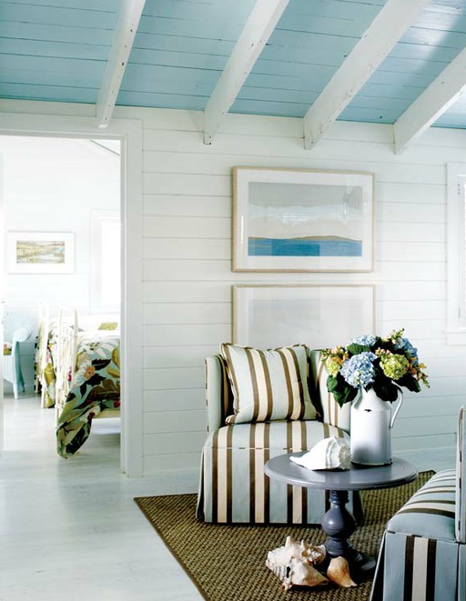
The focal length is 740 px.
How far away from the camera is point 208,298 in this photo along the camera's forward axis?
4755mm

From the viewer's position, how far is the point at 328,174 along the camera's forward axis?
16.3 feet

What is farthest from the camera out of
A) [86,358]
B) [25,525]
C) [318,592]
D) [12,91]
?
[86,358]

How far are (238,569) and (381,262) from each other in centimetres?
268

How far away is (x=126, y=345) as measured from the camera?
183 inches

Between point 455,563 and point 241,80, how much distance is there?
2801mm

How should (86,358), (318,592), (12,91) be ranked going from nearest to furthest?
1. (318,592)
2. (12,91)
3. (86,358)

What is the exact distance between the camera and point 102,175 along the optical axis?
27.5 feet

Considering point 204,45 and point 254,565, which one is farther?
point 204,45

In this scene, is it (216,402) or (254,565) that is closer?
(254,565)

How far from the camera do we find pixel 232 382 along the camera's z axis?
3.91 metres

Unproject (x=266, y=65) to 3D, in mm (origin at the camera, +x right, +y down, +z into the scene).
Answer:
(196, -1387, 4369)

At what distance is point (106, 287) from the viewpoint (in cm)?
843

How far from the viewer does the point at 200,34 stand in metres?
4.00

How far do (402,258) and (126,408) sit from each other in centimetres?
217

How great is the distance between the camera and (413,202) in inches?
205

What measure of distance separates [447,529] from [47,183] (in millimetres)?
6822

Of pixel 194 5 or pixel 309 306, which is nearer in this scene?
pixel 194 5

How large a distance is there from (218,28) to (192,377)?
211cm

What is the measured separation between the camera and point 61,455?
16.6 ft

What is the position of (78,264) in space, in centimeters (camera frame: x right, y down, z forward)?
(-175, -41, 837)

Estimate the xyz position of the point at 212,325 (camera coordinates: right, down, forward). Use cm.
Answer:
(-13, 16, 477)

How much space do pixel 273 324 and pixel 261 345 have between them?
0.16m
